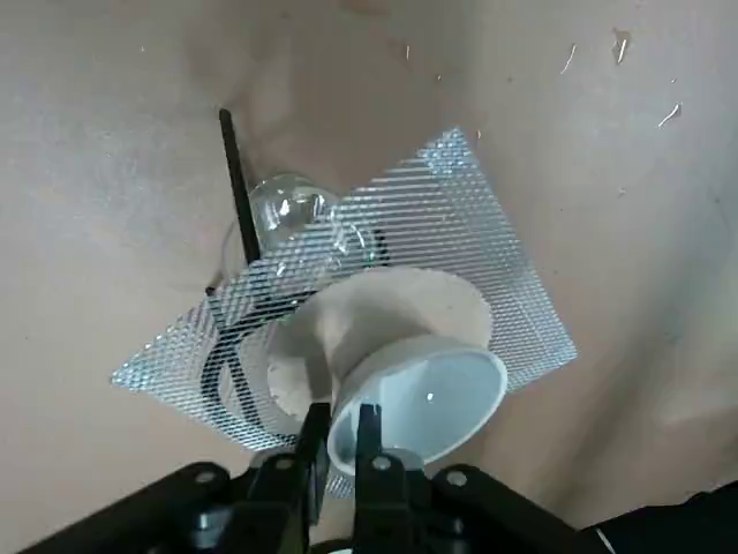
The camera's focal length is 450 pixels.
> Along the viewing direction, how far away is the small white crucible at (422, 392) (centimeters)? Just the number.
16.1
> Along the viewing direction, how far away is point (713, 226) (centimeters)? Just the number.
37.7
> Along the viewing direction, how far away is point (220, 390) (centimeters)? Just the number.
15.5
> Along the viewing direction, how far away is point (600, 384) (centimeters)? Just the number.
48.7
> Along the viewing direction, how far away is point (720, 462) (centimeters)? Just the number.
77.0
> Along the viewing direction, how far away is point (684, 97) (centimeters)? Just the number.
28.8
